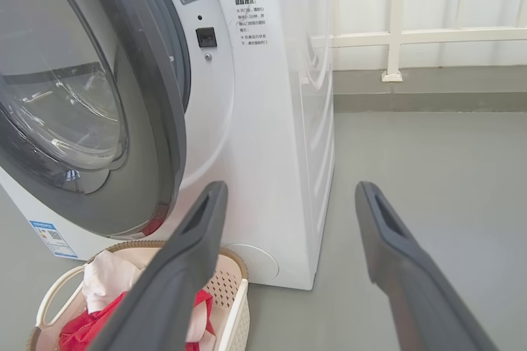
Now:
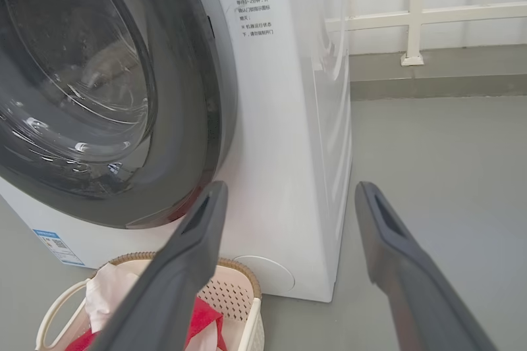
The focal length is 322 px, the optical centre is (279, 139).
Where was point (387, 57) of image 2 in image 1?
[368, 74]
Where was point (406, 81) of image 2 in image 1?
[386, 95]
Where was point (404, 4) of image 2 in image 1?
[385, 25]
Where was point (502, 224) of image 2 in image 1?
[468, 224]
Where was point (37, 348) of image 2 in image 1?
[38, 325]
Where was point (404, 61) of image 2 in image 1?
[384, 77]
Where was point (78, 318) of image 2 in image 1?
[75, 299]
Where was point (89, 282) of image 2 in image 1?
[87, 267]
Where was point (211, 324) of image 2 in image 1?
[201, 305]
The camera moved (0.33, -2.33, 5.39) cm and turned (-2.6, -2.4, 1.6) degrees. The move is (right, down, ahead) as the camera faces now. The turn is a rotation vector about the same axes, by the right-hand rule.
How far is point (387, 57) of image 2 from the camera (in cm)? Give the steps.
Same point in image 1: (368, 74)
Lens distortion: small
Corrected for the turn = (368, 74) rotated by (2.6, 2.4, -1.6) degrees = (382, 55)
Disparity in x = 382 - 387 = -5 px, too small to triangulate
Depth ≈ 114.1 cm
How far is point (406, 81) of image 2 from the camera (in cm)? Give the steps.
Same point in image 1: (386, 95)
Lens distortion: small
Corrected for the turn = (386, 95) rotated by (2.6, 2.4, -1.6) degrees = (401, 76)
Disparity in x = 401 - 406 = -5 px, too small to triangulate
Depth ≈ 100.3 cm
